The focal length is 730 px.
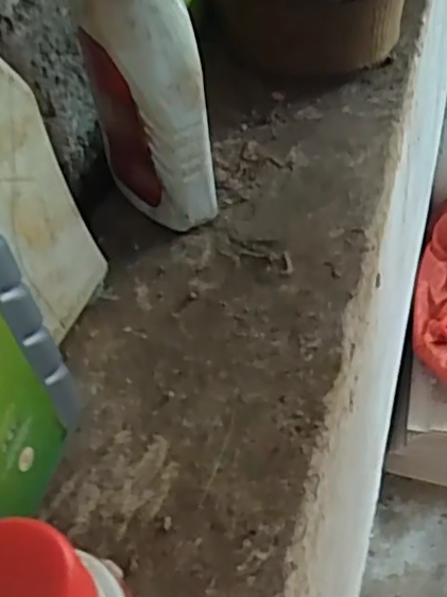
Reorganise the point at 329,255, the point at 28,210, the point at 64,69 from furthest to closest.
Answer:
the point at 64,69
the point at 329,255
the point at 28,210

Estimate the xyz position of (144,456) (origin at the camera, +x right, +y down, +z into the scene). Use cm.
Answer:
(-2.7, 5.3, 24.7)

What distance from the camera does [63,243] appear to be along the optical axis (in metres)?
0.263

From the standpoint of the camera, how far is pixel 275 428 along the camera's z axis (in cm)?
24.9

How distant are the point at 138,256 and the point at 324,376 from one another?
0.321 feet

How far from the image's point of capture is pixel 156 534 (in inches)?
8.98

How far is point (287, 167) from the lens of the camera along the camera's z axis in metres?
0.339

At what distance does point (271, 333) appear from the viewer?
276 millimetres

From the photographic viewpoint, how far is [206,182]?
0.963 feet

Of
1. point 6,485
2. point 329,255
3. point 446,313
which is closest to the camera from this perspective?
point 6,485

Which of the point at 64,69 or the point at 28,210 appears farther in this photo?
the point at 64,69

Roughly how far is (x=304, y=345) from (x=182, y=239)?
0.249 feet

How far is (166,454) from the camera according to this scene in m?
0.246

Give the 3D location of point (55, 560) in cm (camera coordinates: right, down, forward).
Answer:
(-3.5, 5.5, 15.3)

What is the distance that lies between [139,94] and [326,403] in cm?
12.7

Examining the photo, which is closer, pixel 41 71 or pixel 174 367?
pixel 174 367

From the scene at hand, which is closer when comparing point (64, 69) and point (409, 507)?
point (64, 69)

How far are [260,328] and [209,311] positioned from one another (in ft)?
0.072

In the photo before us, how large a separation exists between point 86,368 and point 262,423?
0.233ft

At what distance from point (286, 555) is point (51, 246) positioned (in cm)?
13.0

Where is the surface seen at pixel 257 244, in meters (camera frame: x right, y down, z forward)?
(0.014, -0.023, 0.306)

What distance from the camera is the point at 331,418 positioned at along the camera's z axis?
25.1 cm

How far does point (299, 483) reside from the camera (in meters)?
0.235
